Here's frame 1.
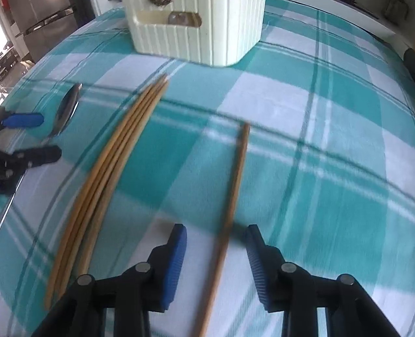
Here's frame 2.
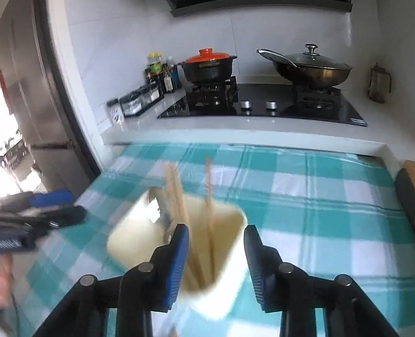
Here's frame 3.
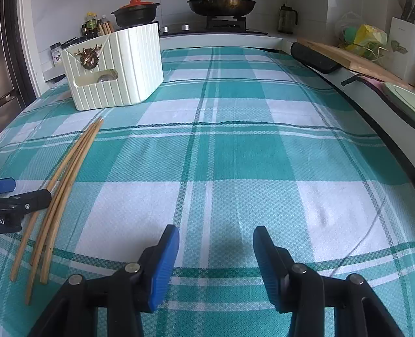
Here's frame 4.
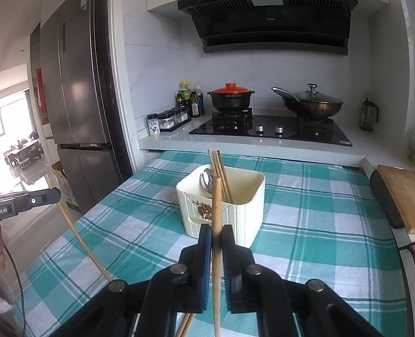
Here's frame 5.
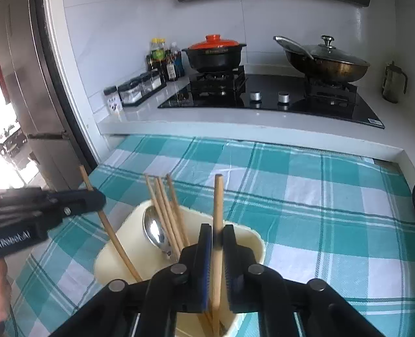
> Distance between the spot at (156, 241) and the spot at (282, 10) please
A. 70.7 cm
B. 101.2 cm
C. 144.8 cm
B. 101.2 cm
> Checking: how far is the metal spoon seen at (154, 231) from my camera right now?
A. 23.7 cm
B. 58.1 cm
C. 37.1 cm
A. 23.7 cm
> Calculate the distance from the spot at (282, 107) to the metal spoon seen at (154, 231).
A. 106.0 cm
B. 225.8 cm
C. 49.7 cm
C. 49.7 cm
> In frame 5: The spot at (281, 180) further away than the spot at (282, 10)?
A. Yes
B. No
B. No
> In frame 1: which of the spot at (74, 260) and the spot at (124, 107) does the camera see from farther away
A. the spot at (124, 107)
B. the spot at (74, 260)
A. the spot at (124, 107)
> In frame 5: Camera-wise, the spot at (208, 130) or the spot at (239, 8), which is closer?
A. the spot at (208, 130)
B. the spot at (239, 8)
A. the spot at (208, 130)
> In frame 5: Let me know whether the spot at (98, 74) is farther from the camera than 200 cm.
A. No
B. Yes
A. No
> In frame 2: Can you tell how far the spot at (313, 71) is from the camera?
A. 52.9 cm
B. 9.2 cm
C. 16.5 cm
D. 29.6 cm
A. 52.9 cm
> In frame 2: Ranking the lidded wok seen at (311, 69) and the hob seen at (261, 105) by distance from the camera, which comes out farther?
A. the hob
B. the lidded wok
A. the hob
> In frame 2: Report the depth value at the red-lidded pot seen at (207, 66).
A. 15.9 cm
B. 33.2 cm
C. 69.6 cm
C. 69.6 cm
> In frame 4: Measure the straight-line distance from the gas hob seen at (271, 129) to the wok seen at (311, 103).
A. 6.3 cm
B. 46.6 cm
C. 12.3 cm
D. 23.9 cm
D. 23.9 cm
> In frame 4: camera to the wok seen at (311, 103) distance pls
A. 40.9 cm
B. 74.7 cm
B. 74.7 cm
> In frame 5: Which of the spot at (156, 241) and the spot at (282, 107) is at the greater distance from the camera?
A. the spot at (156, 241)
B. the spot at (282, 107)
B. the spot at (282, 107)
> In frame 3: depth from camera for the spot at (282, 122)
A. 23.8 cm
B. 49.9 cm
A. 23.8 cm
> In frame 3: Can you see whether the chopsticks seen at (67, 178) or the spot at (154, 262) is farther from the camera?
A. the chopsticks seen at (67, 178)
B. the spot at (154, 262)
A. the chopsticks seen at (67, 178)
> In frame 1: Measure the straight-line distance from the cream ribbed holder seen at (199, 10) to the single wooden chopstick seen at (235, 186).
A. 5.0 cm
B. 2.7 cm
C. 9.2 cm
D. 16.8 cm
D. 16.8 cm
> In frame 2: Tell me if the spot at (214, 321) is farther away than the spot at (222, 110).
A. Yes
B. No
B. No
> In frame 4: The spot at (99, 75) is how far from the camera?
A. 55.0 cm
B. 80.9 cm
B. 80.9 cm
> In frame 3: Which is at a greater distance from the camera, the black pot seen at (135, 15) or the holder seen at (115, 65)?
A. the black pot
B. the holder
A. the black pot
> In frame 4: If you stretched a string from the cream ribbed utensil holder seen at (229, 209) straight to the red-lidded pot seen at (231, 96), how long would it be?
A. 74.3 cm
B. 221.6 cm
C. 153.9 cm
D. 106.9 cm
A. 74.3 cm
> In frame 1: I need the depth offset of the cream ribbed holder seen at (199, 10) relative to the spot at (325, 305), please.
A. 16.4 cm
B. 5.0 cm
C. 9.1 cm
C. 9.1 cm
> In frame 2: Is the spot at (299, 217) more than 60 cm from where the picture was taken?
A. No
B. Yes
A. No
